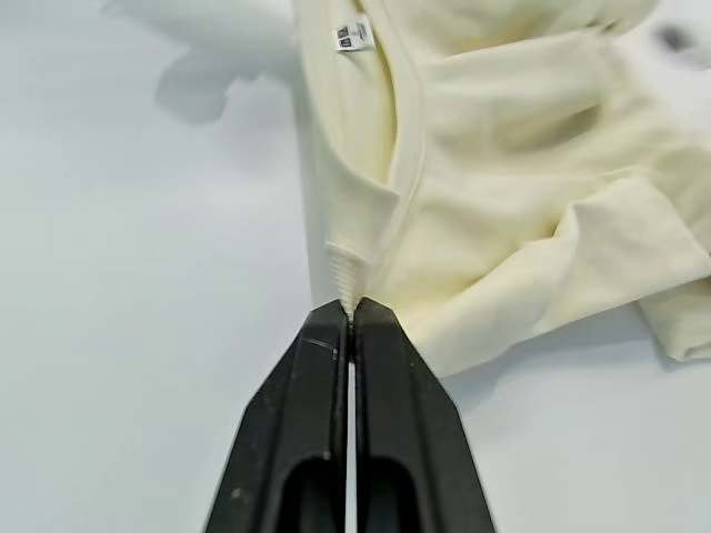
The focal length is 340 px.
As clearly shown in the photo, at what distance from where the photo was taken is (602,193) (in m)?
0.16

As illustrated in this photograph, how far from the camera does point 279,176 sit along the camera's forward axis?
178 mm

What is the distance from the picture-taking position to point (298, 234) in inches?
6.43

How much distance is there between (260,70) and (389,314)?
19.8cm

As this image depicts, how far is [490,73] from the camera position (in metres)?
0.19

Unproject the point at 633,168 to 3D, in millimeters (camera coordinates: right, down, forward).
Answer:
(148, -63, 179)

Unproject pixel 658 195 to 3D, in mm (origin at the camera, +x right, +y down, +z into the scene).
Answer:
(148, -44, 164)

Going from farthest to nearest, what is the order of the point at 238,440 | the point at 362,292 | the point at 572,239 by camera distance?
the point at 572,239, the point at 362,292, the point at 238,440

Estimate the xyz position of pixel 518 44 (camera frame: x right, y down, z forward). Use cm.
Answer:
(9.3, -13.7, 19.2)

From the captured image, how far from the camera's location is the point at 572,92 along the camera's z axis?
0.19 m

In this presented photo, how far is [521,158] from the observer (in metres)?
0.19

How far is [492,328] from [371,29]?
178 mm

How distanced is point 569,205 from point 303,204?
0.13 metres

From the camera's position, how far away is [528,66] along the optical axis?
0.624ft

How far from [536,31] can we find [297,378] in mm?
266

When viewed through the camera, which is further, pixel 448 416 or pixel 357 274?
pixel 357 274

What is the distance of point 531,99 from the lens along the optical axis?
186 millimetres

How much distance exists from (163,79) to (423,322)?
211 millimetres

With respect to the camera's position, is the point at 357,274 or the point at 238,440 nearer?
the point at 238,440

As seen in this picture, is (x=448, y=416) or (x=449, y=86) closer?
(x=448, y=416)

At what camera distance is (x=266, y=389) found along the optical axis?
0.06m

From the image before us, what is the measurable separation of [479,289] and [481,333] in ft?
0.06

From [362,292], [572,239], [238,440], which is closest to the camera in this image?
[238,440]
